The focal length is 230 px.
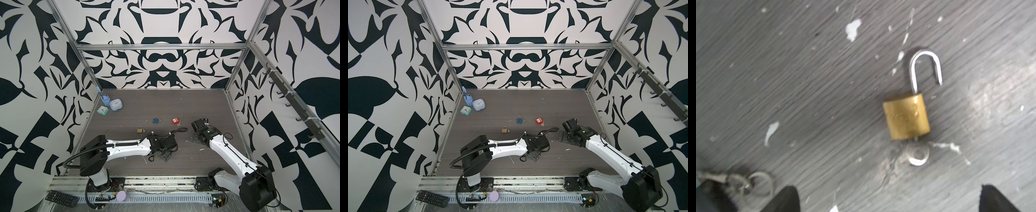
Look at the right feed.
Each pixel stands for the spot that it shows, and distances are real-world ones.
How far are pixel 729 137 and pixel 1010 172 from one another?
164 mm

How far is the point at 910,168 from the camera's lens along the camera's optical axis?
0.137 m

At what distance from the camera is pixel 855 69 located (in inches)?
4.93

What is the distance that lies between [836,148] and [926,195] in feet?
0.190

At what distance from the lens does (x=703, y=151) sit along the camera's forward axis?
0.157 m

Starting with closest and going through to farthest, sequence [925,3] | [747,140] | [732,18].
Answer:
[925,3]
[732,18]
[747,140]

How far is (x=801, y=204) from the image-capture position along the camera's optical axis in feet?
0.512

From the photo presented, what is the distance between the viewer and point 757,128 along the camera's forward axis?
146 mm

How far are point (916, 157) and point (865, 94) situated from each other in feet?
0.145

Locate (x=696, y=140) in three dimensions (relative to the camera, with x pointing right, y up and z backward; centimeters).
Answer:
(-10.2, -1.8, -15.6)

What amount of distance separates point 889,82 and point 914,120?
23mm

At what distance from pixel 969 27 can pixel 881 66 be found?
0.160ft

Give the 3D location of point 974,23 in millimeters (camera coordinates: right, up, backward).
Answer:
(55, 39, -108)

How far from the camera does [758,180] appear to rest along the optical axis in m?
0.156

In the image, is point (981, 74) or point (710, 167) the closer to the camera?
point (981, 74)

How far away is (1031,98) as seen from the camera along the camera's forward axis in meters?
0.113

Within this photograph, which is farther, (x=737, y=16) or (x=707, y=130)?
(x=707, y=130)

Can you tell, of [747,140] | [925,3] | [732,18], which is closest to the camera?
[925,3]

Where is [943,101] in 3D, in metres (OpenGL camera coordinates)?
(0.042, 0.003, -0.122)

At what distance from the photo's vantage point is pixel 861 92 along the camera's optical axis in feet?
0.421

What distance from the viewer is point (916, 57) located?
4.62 inches

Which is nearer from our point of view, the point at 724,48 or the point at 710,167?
the point at 724,48

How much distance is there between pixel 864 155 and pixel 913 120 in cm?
3.7
